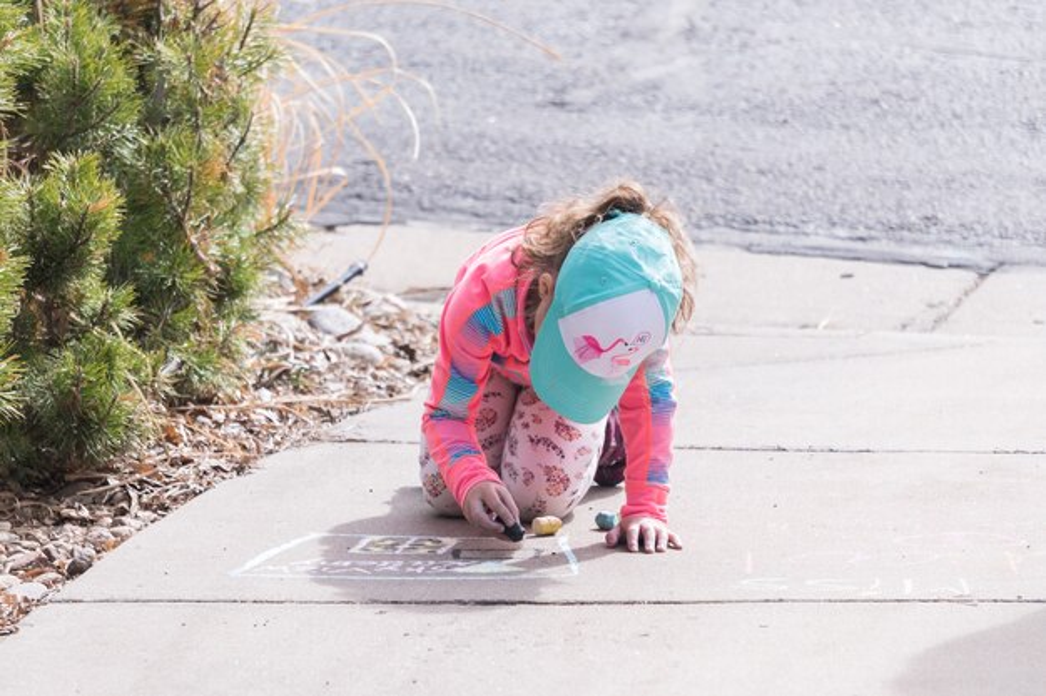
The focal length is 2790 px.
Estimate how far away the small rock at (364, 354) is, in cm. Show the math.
Endpoints: (342, 345), (383, 359)
True size ≈ 14.2 cm
Size in pixels = √((383 - 342)² + (359 - 345)²) = 43 px
Depth = focal length × true size / size in pixels = 2790 × 14.2 / 43 = 921.3 cm
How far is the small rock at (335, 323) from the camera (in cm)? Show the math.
Endpoints: (310, 311), (360, 328)
True size ≈ 18.0 cm
Size in pixels = √((360 - 310)² + (328 - 311)²) = 53 px
Depth = focal length × true size / size in pixels = 2790 × 18.0 / 53 = 947.5 cm
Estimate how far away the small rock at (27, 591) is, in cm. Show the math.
Endpoints: (6, 591), (48, 591)
True size ≈ 9.1 cm
Size in pixels = 48 - 6 = 42 px
Depth = focal length × true size / size in pixels = 2790 × 9.1 / 42 = 604.5 cm
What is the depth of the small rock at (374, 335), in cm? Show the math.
Endpoints: (352, 334), (392, 345)
True size ≈ 13.6 cm
Size in pixels = √((392 - 352)² + (345 - 334)²) = 41 px
Depth = focal length × true size / size in pixels = 2790 × 13.6 / 41 = 925.5 cm
